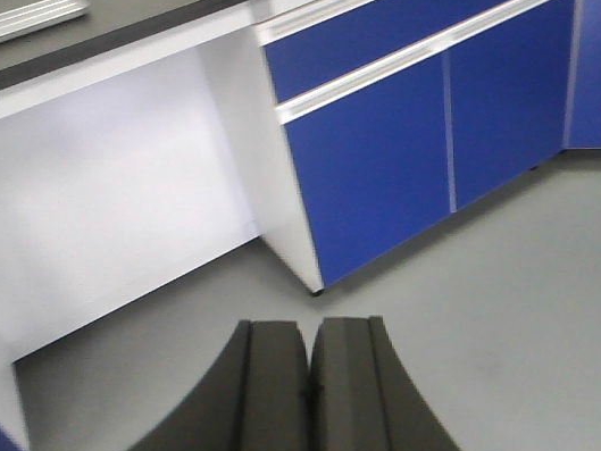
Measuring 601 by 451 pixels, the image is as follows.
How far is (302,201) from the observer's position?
1.100 metres

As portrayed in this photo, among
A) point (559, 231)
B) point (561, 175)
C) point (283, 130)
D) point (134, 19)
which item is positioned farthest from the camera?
point (561, 175)

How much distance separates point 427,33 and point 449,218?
529mm

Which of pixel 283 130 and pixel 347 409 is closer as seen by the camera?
pixel 347 409

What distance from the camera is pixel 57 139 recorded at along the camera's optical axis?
1.152 meters

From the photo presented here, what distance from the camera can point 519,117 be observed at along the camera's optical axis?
132.2 cm

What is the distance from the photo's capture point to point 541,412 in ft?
3.252

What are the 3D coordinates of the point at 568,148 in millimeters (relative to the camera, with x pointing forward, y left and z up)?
(1472, -710, 205)

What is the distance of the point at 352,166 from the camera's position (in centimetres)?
112.2

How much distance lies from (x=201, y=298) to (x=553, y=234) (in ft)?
2.847

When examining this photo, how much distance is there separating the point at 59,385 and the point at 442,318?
0.871 m

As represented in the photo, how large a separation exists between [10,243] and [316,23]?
2.602 ft

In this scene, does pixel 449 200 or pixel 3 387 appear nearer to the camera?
pixel 3 387

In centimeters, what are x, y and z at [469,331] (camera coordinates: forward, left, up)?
(115.7, -35.1, -21.9)

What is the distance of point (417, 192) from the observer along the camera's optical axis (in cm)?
125.6

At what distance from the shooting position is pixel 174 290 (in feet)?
4.784

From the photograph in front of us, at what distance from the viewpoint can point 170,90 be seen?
1222mm

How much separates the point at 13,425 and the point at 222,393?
1.182 meters

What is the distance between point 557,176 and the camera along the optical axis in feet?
4.858

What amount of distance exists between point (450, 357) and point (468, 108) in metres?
0.535

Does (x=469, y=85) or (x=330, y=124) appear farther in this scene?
(x=469, y=85)

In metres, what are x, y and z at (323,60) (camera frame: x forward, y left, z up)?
(0.976, -0.040, 0.290)

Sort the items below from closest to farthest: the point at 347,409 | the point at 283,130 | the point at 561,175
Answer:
the point at 347,409, the point at 283,130, the point at 561,175
